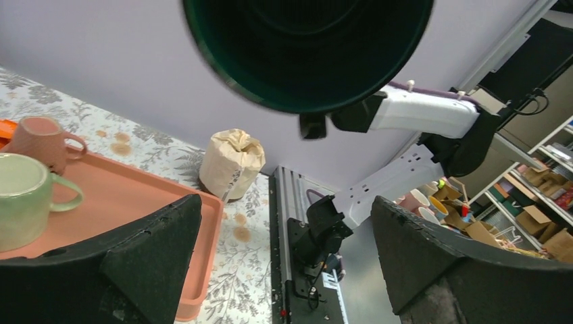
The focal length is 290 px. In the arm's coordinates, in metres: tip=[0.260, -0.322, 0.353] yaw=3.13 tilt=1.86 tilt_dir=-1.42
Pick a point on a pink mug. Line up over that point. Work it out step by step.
Pink mug: pixel (43, 142)
Going straight down, the gripper lands at: (283, 201)
Gap right in the picture ≈ -0.254 m
Gap up in the picture ≈ 0.238 m
Picture right, in the arm's axes = (cos(yaw), sin(yaw)) = (cos(3.13), sin(3.13)) = (-1.000, 0.012)
Picture up, in the arm's axes = (-sin(yaw), cos(yaw)) = (-0.012, -1.000)
Move = gap right * picture right + gap up * picture up = -0.254 * (-1.000, 0.012) + 0.238 * (-0.012, -1.000) = (0.251, -0.241) m
Goal = tip + move = (0.260, -0.322) + (0.251, -0.241) = (0.511, -0.563) m
Distance to move = sqrt(0.251^2 + (-0.241)^2) = 0.348 m
Lined up already (within 0.02 m)? 0.348 >= 0.02, so no
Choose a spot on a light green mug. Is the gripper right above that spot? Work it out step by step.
Light green mug: pixel (23, 198)
Going straight down, the gripper lands at: (283, 201)
Gap right in the picture ≈ -0.207 m
Gap up in the picture ≈ 0.137 m
Picture right, in the arm's axes = (cos(yaw), sin(yaw)) = (cos(3.13), sin(3.13)) = (-1.000, 0.012)
Picture up, in the arm's axes = (-sin(yaw), cos(yaw)) = (-0.012, -1.000)
Move = gap right * picture right + gap up * picture up = -0.207 * (-1.000, 0.012) + 0.137 * (-0.012, -1.000) = (0.205, -0.139) m
Goal = tip + move = (0.260, -0.322) + (0.205, -0.139) = (0.465, -0.461) m
Distance to move = sqrt(0.205^2 + (-0.139)^2) = 0.248 m
Lined up (within 0.02 m)? 0.248 >= 0.02, so no
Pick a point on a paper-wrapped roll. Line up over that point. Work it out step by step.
Paper-wrapped roll: pixel (232, 163)
Going straight down, the gripper lands at: (283, 201)
Gap right in the picture ≈ 0.002 m
Gap up in the picture ≈ 0.373 m
Picture right, in the arm's axes = (cos(yaw), sin(yaw)) = (cos(3.13), sin(3.13)) = (-1.000, 0.012)
Picture up, in the arm's axes = (-sin(yaw), cos(yaw)) = (-0.012, -1.000)
Move = gap right * picture right + gap up * picture up = 0.002 * (-1.000, 0.012) + 0.373 * (-0.012, -1.000) = (-0.006, -0.373) m
Goal = tip + move = (0.260, -0.322) + (-0.006, -0.373) = (0.254, -0.695) m
Distance to move = sqrt((-0.006)^2 + (-0.373)^2) = 0.373 m
Lined up already (within 0.02 m)? 0.373 >= 0.02, so no
